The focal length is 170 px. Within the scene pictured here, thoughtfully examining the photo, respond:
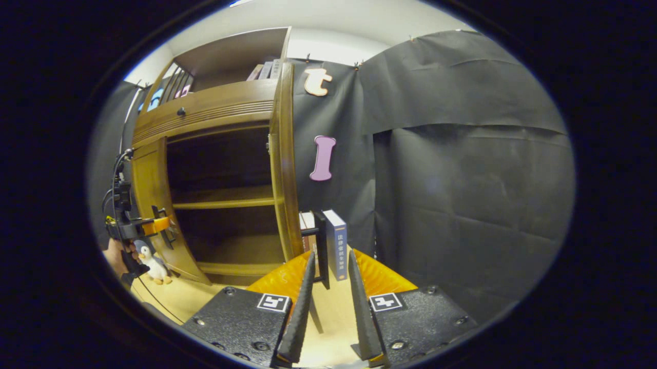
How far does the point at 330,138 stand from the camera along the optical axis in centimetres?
104.3

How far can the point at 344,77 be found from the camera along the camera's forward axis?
1001mm

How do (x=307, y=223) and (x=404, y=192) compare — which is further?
(x=404, y=192)

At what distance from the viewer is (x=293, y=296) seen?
0.071 meters

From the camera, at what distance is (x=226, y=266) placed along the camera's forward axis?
20.57 inches

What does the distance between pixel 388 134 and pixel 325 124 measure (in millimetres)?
422

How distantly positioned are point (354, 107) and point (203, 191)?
1124 mm

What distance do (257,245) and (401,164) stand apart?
835mm

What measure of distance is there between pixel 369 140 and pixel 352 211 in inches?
23.92

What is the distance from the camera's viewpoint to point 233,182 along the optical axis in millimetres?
641

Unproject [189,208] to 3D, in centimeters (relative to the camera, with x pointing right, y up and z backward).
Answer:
(-41.1, -6.7, -34.8)

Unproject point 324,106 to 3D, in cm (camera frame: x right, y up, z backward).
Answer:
(-3.3, 64.1, -100.6)

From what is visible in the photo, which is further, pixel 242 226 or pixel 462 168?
pixel 242 226

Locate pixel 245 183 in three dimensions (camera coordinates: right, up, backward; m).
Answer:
(-0.372, 0.025, -0.660)

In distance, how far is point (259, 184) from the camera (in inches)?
26.23

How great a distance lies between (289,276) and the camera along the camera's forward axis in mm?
94

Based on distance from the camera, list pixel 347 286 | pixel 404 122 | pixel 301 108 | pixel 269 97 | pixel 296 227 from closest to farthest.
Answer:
pixel 296 227 → pixel 269 97 → pixel 347 286 → pixel 404 122 → pixel 301 108

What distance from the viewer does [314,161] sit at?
1064 mm

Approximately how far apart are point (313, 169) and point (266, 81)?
0.774 m

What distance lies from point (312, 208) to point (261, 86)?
3.117 ft

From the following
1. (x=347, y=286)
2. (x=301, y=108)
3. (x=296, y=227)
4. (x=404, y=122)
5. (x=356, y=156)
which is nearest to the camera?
(x=296, y=227)

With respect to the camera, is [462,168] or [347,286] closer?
[462,168]

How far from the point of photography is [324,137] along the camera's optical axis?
3.370 ft
